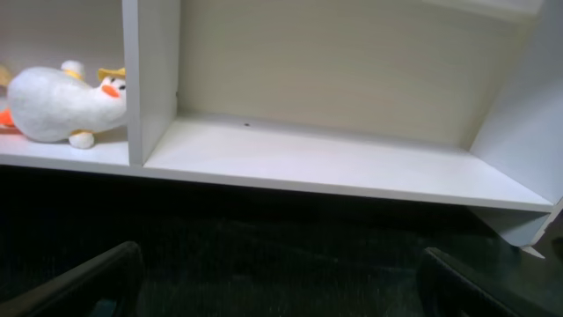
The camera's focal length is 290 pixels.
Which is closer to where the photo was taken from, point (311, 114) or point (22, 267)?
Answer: point (22, 267)
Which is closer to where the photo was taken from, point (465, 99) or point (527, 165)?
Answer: point (527, 165)
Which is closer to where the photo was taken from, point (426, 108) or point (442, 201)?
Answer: point (442, 201)
